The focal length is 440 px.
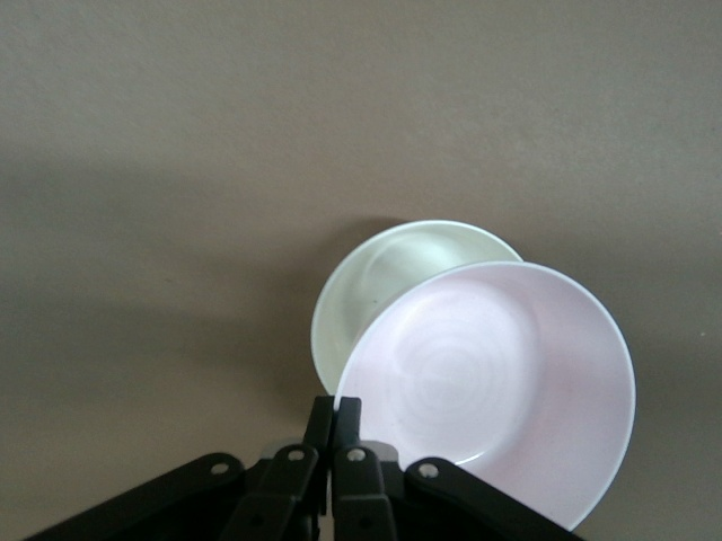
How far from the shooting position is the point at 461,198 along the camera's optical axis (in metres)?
0.24

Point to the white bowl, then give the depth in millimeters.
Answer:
(378, 283), 246 millimeters

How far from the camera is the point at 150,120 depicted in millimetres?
222

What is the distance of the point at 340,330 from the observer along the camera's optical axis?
0.811ft

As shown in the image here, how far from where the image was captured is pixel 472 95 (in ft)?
0.76

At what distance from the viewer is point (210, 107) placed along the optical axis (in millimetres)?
223

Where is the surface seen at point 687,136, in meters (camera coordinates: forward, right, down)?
(0.247, 0.184, -0.079)

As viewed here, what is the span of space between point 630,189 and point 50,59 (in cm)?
31.5

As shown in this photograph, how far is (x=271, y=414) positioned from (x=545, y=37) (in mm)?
262

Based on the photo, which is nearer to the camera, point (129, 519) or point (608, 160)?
point (129, 519)

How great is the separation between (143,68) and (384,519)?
0.23 meters

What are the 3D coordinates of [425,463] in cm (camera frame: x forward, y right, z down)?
(11.4, 1.6, 5.0)

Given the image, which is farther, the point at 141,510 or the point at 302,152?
the point at 302,152

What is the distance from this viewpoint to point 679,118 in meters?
0.24

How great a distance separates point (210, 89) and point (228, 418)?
18.8 centimetres

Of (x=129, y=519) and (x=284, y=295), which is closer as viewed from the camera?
(x=129, y=519)

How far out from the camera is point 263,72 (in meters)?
0.22

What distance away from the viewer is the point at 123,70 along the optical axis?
0.21m
